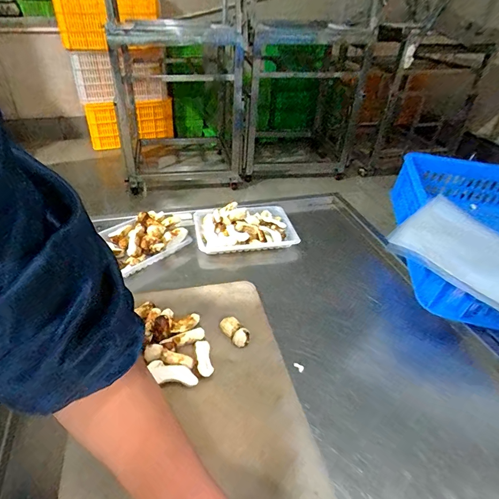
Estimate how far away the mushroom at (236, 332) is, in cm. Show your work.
Edges: (223, 318), (247, 344)
Actual size ≈ 5.5 cm
Size in the image = √((247 - 223)² + (344 - 318)²) = 35 px
Focal length ≈ 340 px
Depth = focal length × actual size / size in the image = 340 × 5.5 / 35 = 53.4 cm
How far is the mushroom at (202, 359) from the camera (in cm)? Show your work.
Edges: (200, 341), (207, 377)
Actual size ≈ 5.3 cm
Size in the image = √((207 - 200)² + (377 - 341)²) = 37 px
Depth = focal length × actual size / size in the image = 340 × 5.3 / 37 = 48.7 cm
